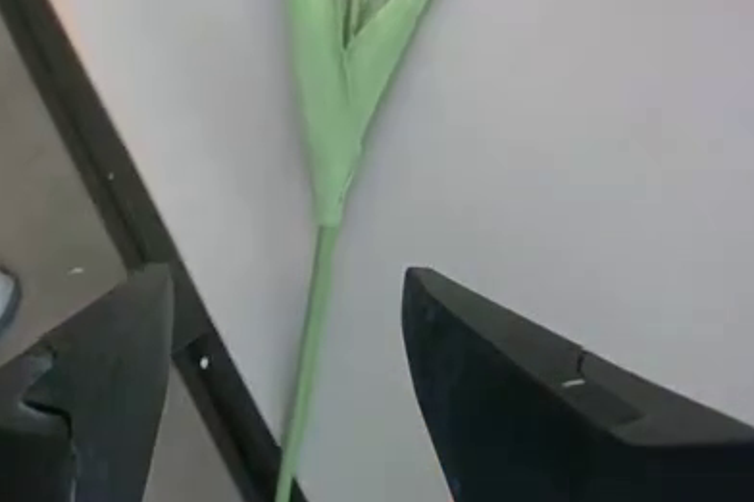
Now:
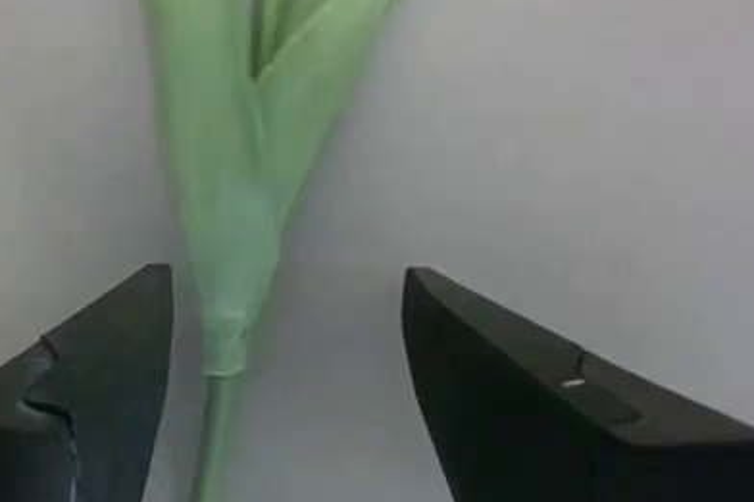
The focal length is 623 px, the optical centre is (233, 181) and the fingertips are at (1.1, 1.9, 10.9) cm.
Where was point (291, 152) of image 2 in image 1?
[365, 95]
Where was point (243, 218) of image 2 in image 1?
[339, 132]
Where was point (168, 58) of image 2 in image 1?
[299, 31]
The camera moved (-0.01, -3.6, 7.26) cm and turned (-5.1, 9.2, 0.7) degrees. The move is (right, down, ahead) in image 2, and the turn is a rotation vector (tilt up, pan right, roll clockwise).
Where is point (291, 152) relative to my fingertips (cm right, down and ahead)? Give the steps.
Same point in image 1: (365, 95)
Lens distortion: small
Corrected for the turn = (365, 95) rotated by (5.1, -9.2, -0.7) degrees = (263, 39)
Parallax in y = 39 - 152 = -113 px
Pixels from centre = 39 - 181 = -142 px
Depth = (focal length × move down - pixels from centre × move ahead) / parallax = (623 × (-3.6) - (-142) × 7.26) / (-113) = (-2242.8 - (-1030.92)) / (-113) = -1211.88 / (-113) = 10.7 cm
Right of the camera = (x - centre x) × depth / focal length = (291 - 233) × 10.7 / 623 = 1.0 cm
Down from the camera = (y - centre y) × depth / focal length = (152 - 181) × 10.7 / 623 = -0.5 cm
Offset = (right, down, depth) - fingertips = (1.0, -0.5, 10.7) - (1.1, 1.9, 10.9) = (-0.1, -2.4, -0.2) cm
Would closing now pinch that exact spot? no
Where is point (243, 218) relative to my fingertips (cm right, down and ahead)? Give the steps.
Same point in image 1: (339, 132)
Lens distortion: small
Corrected for the turn = (339, 132) rotated by (5.1, -9.2, -0.7) degrees = (238, 76)
Parallax in y = 76 - 218 = -142 px
Pixels from centre = 76 - 181 = -105 px
Depth = (focal length × move down - pixels from centre × move ahead) / parallax = (623 × (-3.6) - (-105) × 7.26) / (-142) = (-2242.8 - (-762.3)) / (-142) = -1480.5 / (-142) = 10.4 cm
Right of the camera = (x - centre x) × depth / focal length = (243 - 233) × 10.4 / 623 = 0.2 cm
Down from the camera = (y - centre y) × depth / focal length = (218 - 181) × 10.4 / 623 = 0.6 cm
Offset = (right, down, depth) - fingertips = (0.2, 0.6, 10.4) - (1.1, 1.9, 10.9) = (-0.9, -1.3, -0.5) cm
Would closing now pinch that exact spot? maybe
